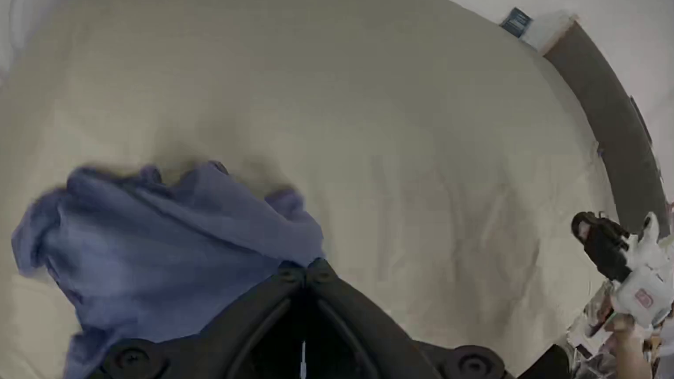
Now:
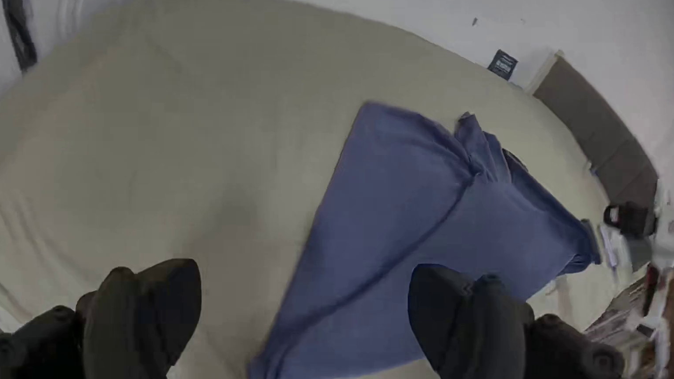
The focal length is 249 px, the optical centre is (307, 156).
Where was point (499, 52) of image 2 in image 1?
[515, 10]
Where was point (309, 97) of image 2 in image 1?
[342, 132]
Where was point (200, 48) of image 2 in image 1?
[179, 61]
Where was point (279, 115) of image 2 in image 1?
[312, 174]
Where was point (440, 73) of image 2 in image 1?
[467, 49]
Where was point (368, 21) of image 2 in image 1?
out of view
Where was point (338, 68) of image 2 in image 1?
[366, 68]
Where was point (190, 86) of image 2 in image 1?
[182, 143]
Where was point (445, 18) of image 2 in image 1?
out of view
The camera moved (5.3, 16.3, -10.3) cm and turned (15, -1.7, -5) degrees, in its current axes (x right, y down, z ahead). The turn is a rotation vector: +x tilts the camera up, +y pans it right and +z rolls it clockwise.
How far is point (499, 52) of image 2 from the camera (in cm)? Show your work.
In image 1: (515, 10)
Lens distortion: too large to triangulate
Depth ~ 98.8 cm
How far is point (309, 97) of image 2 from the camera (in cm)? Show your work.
In image 1: (342, 132)
Lens distortion: small
With the camera's turn undone = (342, 132) rotated by (-15, 1.7, 5) degrees = (349, 201)
Shift in y = 201 - 97 = 104 px
Pixels from centre = 201 - 156 = 45 px
Depth = (focal length * move down - pixels from centre * move ahead) / shift = (249 * 16.3 - 45 * (-10.3)) / 104 = (4058.7 - (-463.5)) / 104 = 4522.2 / 104 = 43.5 cm
